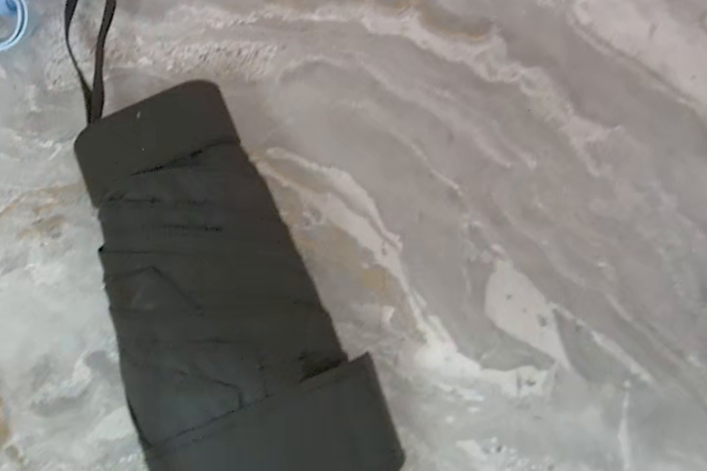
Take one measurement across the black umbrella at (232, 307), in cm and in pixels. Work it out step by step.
Physical size ~ 6.0 cm
Opposite edges: (117, 341), (312, 285)
Apparent size = sqrt((312 - 117)**2 + (341 - 285)**2) = 203 px
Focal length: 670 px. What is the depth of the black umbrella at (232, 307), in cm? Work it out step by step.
Distance from the camera = focal length * physical size / apparent size = 670 * 6.0 / 203 = 19.8 cm
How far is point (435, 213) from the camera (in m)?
0.24
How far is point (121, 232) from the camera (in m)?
0.21
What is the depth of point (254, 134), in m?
0.25
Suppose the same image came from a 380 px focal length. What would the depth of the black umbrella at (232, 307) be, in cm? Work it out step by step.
Distance from the camera = focal length * physical size / apparent size = 380 * 6.0 / 203 = 11.2 cm
